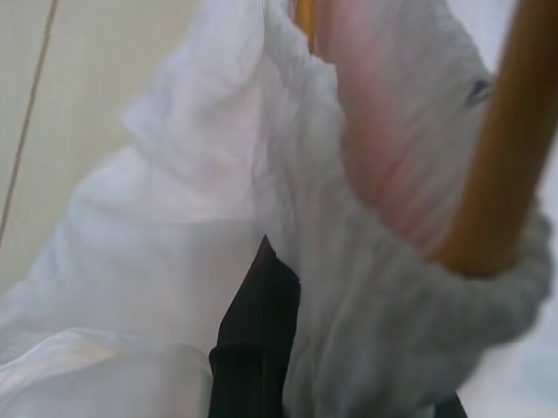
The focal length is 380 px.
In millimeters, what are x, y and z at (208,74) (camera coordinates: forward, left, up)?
(198, 37, 70)

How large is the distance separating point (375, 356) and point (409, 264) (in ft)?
0.062

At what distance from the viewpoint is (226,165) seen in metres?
0.183

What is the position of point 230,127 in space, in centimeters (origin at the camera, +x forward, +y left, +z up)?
(18.9, 2.4, 4.0)

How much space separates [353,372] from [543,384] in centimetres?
11.9

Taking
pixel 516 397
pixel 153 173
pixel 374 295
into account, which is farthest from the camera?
pixel 153 173

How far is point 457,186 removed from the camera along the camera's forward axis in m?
0.095

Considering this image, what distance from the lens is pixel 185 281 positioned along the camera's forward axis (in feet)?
0.547

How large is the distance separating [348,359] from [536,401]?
0.118m

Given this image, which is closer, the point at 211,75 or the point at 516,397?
the point at 516,397

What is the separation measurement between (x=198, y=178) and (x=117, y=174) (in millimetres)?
44

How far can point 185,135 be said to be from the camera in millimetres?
190

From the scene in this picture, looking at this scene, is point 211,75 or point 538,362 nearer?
point 538,362

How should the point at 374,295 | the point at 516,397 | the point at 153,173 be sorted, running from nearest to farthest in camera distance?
the point at 374,295 → the point at 516,397 → the point at 153,173

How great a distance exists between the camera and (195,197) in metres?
0.180

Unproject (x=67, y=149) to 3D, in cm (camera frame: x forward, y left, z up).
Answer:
(20.7, 11.7, 3.3)

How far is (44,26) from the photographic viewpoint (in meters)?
0.257

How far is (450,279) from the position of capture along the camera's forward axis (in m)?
0.078

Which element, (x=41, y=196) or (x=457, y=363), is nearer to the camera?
(x=457, y=363)

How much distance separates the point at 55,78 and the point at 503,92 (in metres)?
0.244

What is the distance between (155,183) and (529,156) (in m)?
0.154

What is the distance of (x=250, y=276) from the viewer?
0.076 metres

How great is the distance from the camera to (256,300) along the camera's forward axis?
7.0 cm
